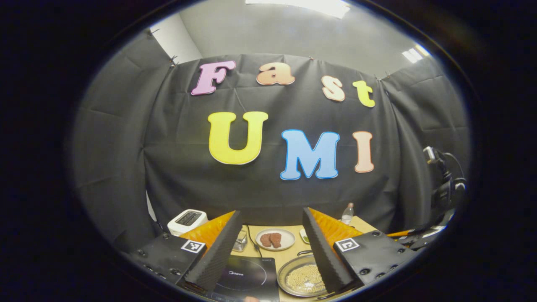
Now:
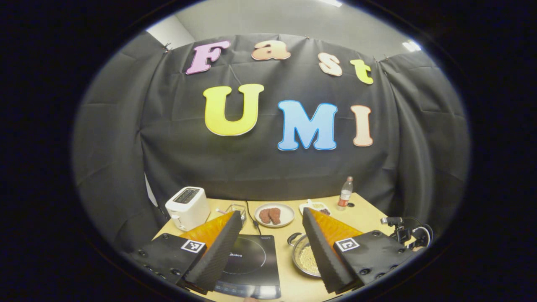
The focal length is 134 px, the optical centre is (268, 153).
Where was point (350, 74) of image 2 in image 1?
[352, 97]
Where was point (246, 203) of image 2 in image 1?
[248, 227]
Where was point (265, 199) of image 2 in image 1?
[266, 225]
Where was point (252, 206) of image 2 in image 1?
[253, 231]
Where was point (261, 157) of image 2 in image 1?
[264, 185]
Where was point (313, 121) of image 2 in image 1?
[316, 150]
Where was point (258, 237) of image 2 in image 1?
[259, 259]
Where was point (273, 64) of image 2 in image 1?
[278, 89]
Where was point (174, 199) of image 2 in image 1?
[176, 221]
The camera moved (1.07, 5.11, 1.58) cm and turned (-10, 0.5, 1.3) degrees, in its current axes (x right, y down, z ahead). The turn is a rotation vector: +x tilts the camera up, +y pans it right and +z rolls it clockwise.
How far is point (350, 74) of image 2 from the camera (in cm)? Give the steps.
Same point in image 1: (352, 97)
Lens distortion: too large to triangulate
Depth by eye ~ 64.5 cm
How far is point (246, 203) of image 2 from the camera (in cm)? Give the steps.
Same point in image 1: (248, 227)
Lens distortion: too large to triangulate
Depth by eye ~ 79.9 cm
